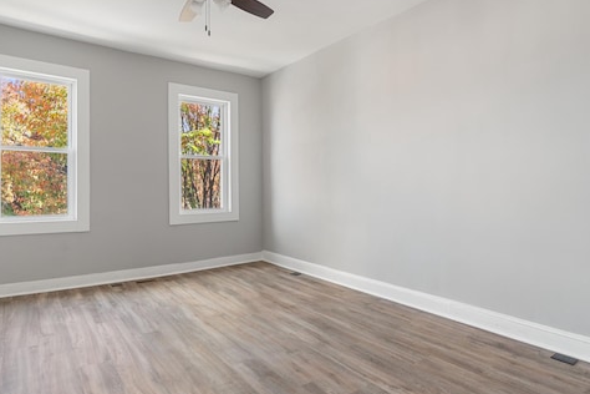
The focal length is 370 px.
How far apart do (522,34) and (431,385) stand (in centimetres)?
252

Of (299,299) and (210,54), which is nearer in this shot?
(299,299)

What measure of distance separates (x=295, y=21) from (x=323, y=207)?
216 centimetres

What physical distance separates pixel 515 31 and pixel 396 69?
3.53 feet

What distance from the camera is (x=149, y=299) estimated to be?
370 centimetres

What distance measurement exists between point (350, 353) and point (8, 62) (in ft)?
14.1

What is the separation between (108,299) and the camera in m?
3.67

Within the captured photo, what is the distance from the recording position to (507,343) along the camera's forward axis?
2805mm

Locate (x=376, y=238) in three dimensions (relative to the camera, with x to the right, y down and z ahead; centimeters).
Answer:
(84, 43, 394)

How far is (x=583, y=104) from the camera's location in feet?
8.25

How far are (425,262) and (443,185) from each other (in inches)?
28.9

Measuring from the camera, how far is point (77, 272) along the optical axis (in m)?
4.11

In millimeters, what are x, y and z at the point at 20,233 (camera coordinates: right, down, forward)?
(-2925, 389, 3738)

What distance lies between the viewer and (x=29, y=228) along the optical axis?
3.78 m

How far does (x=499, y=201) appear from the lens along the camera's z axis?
2960 mm

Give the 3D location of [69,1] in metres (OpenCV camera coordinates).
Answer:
(-2.07, -1.79, 3.15)

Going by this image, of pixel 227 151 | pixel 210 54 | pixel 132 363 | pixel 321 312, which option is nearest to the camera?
pixel 132 363

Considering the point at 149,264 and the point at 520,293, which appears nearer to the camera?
the point at 520,293

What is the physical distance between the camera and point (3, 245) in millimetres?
3659

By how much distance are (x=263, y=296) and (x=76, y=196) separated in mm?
2426

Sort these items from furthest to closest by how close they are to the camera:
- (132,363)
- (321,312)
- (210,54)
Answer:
(210,54)
(321,312)
(132,363)

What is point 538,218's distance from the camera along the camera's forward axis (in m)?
2.76

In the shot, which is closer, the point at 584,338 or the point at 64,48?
the point at 584,338
